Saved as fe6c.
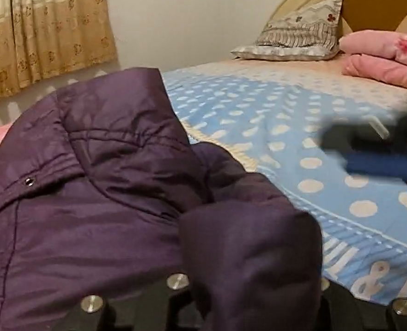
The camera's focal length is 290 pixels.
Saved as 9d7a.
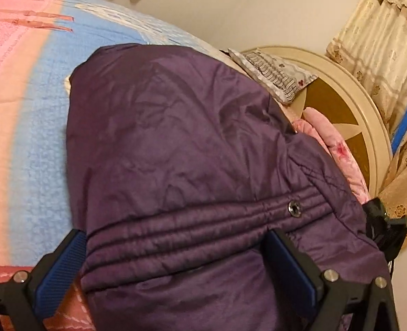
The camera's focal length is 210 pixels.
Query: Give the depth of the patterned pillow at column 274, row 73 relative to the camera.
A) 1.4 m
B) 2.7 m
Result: A) 1.4 m
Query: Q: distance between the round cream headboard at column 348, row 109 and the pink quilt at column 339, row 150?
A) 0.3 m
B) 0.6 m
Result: B) 0.6 m
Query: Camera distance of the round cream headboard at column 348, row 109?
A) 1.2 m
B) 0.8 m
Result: A) 1.2 m
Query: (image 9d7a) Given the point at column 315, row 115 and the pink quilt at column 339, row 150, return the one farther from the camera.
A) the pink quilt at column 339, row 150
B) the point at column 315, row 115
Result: B) the point at column 315, row 115
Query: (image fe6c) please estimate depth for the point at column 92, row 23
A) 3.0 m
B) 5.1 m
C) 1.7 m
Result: C) 1.7 m
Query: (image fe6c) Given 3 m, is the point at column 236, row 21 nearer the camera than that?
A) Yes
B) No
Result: A) Yes
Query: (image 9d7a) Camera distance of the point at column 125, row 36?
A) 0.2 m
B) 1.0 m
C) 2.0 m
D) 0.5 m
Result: D) 0.5 m
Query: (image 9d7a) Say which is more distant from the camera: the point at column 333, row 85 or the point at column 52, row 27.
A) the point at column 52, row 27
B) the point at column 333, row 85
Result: B) the point at column 333, row 85
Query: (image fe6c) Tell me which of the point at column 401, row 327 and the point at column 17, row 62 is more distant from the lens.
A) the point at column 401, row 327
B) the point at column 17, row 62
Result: B) the point at column 17, row 62
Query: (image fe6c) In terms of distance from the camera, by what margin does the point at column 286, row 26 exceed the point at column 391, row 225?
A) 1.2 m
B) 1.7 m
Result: A) 1.2 m
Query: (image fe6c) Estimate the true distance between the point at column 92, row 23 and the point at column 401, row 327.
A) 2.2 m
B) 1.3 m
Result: A) 2.2 m
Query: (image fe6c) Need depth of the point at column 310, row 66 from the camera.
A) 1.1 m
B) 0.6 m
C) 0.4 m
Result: A) 1.1 m
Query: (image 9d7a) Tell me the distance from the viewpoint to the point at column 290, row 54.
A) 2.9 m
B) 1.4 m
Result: B) 1.4 m
